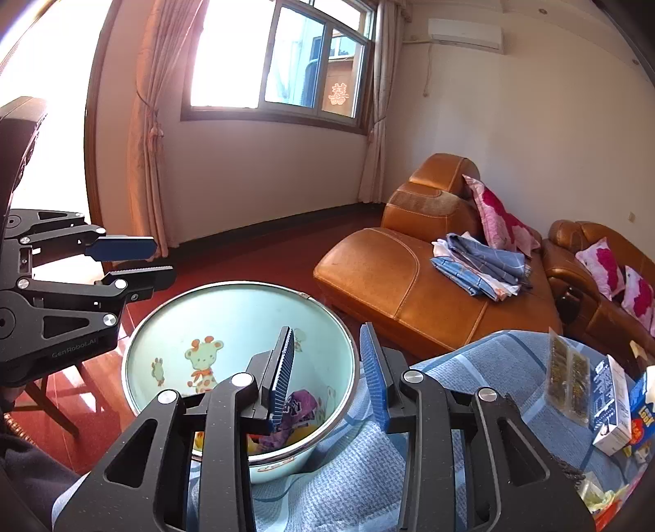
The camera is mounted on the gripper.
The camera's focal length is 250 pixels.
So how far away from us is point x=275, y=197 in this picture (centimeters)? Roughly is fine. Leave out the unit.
172
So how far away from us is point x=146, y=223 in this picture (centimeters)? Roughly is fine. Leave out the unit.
99
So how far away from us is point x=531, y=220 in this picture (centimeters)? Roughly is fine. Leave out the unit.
170
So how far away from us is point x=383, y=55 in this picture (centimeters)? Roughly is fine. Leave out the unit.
167
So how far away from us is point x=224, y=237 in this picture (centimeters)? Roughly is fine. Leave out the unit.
152
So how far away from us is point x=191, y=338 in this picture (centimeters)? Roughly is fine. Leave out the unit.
26
